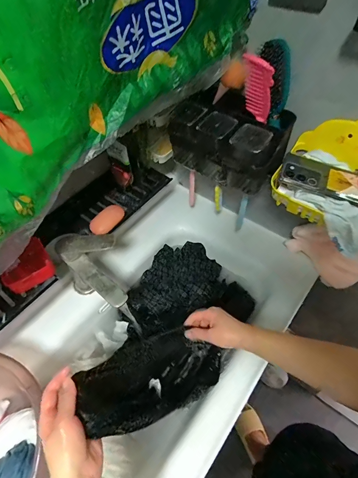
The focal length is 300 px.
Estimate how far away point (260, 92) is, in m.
0.50
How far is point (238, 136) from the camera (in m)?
0.55
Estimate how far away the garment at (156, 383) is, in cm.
48.1
